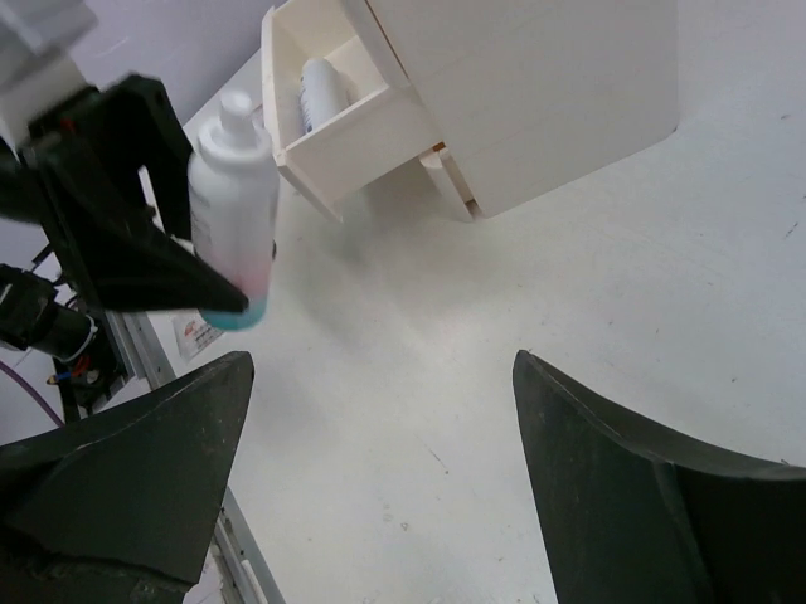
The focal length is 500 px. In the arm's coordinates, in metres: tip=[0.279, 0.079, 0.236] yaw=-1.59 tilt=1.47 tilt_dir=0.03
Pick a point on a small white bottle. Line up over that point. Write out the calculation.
Small white bottle: pixel (323, 92)
Spot straight below the gripper: (537, 502)
Error right in the image: about -0.112 m
Error up in the image: about 0.327 m
Image right, in the arm's axes = (cos(yaw), sin(yaw)) = (cos(-1.59), sin(-1.59)) = (-0.019, -1.000)
Image up, in the arm's axes = (-sin(yaw), cos(yaw)) = (1.000, -0.019)
Move = error right * image right + error up * image up = -0.112 * (-0.019, -1.000) + 0.327 * (1.000, -0.019) = (0.329, 0.106) m
Target = tip + move = (0.279, 0.079) + (0.329, 0.106) = (0.608, 0.185) m
Length of the move = sqrt(0.329^2 + 0.106^2) = 0.346 m
Lined up to begin with (within 0.02 m)? 0.346 >= 0.02, so no
